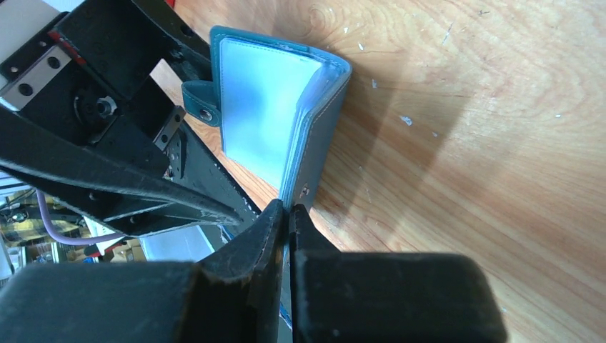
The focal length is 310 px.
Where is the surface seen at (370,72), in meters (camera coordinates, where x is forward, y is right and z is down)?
(0.157, 0.036, -0.050)

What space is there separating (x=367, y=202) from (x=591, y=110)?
103 millimetres

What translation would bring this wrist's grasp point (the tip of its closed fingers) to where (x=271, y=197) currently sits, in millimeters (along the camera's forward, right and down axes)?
(112, -18, 6)

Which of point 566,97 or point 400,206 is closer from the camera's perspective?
point 566,97

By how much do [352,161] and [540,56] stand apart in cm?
9.8

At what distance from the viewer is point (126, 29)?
18.3 centimetres

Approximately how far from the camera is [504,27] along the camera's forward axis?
0.356ft

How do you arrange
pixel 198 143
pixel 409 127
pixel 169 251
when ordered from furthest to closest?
pixel 169 251
pixel 198 143
pixel 409 127

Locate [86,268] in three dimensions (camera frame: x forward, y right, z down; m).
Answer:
(0.034, -0.024, 0.011)

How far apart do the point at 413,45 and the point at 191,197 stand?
13.0cm

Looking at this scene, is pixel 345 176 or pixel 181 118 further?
pixel 181 118

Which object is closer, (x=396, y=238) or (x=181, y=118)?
(x=396, y=238)

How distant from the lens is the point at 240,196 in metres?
0.309

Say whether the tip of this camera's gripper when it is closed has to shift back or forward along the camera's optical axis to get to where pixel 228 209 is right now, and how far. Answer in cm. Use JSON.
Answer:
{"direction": "forward", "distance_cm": 1.9}

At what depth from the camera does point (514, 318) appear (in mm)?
124

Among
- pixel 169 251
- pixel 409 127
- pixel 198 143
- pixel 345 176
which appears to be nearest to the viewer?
pixel 409 127

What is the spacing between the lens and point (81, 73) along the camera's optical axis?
0.171m

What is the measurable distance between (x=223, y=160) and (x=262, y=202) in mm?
81

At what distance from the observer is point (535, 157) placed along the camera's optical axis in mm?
108

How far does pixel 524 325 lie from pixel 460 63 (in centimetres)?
10.8

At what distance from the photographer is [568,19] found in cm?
9.5

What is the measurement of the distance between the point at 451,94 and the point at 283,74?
0.088 m

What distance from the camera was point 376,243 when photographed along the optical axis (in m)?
0.176

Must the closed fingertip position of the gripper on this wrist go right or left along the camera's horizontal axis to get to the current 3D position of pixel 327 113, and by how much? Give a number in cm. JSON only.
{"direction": "right", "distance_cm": 1.9}

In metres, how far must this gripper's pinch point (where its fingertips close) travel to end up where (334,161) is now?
0.055

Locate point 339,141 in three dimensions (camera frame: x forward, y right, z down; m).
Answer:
(0.185, 0.024, -0.017)

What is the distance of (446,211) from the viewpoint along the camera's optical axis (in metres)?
0.139
